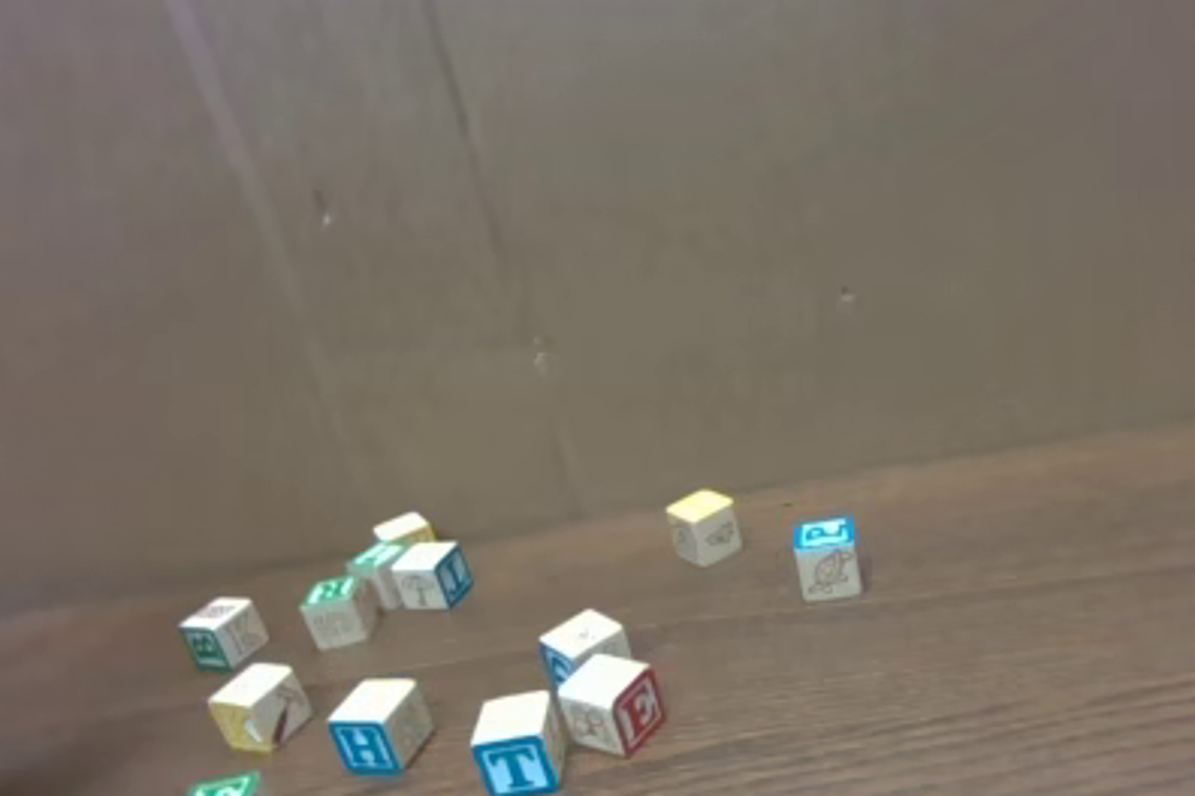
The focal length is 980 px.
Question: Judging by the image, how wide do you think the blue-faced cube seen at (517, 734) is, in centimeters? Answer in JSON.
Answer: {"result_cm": 3.5}

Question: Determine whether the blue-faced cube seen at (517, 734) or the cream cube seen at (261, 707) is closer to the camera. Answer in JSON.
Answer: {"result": "blue-faced cube"}

